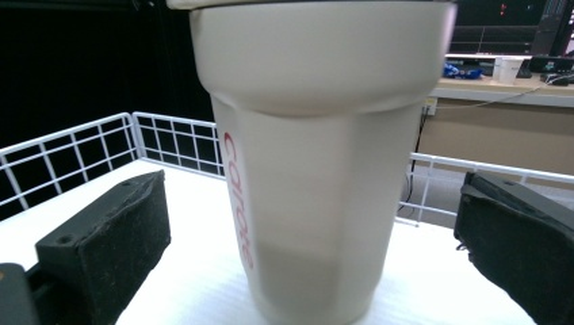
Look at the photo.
Question: Tell me how far into the scene point (305, 220) sits, measured from the camera. Measure in feet. Return JSON.
Answer: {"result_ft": 0.3}

Question: Camera-to-point (558, 157) range? Measure in feet. Return JSON.
Answer: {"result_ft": 4.1}

Question: Is point (233, 175) less than 0.9ft out from the lens? Return JSON.
Answer: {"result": true}

Question: point (521, 27) further than 3ft from cam
Return JSON.
Answer: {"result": true}

Question: Point (107, 178) or point (433, 141), farther from camera? Return JSON.
Answer: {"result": "point (433, 141)"}

Question: In three-dimensional space, how far apart are point (557, 169) and point (521, 27)? Measure in feet. Return JSON.
Answer: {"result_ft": 2.6}

Question: Point (557, 169) — depth? Measure in feet. Return JSON.
Answer: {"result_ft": 4.2}

